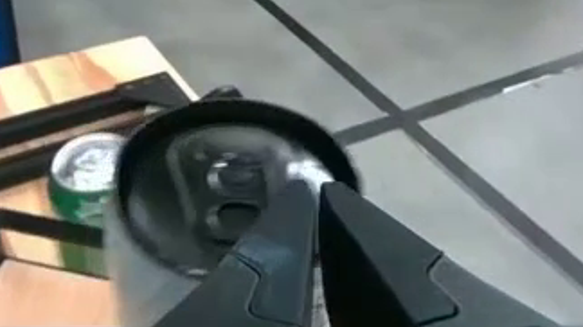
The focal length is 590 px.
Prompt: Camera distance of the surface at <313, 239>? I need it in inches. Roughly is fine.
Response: 3 in

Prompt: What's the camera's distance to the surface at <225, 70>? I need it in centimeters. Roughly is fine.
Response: 215 cm

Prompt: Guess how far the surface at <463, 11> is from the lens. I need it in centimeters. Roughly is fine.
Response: 268 cm

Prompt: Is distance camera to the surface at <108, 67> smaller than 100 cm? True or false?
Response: true

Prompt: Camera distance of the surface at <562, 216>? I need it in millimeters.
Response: 1762 mm

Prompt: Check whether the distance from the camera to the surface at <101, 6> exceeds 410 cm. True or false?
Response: false

